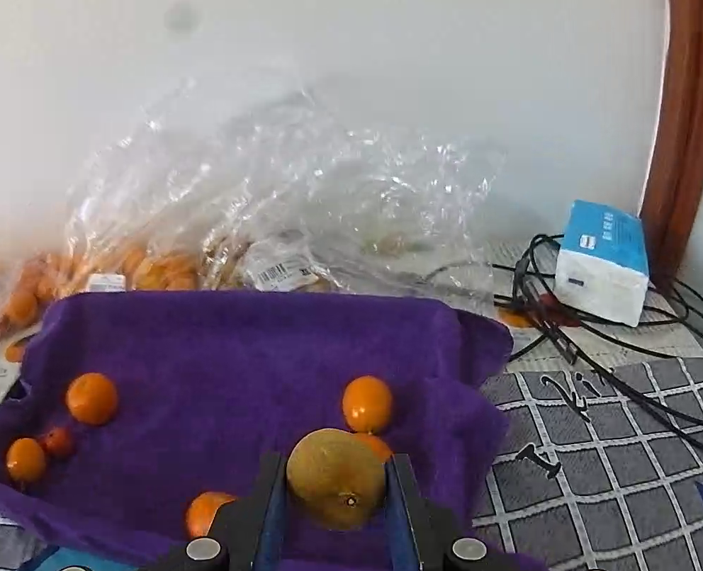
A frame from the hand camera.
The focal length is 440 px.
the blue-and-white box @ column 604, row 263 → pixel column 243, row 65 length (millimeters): 374
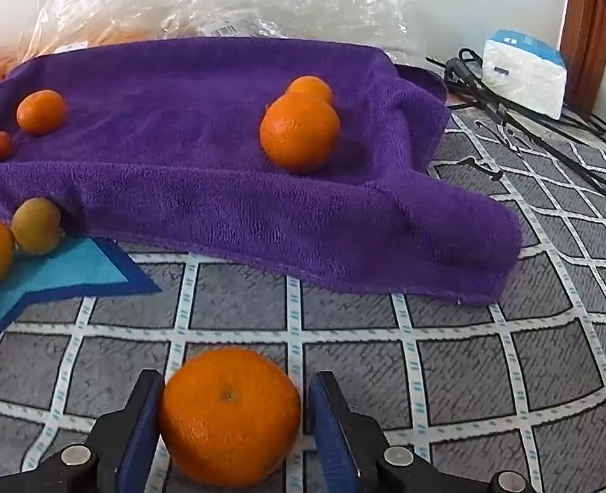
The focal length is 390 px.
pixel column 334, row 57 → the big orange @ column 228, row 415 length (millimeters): 276
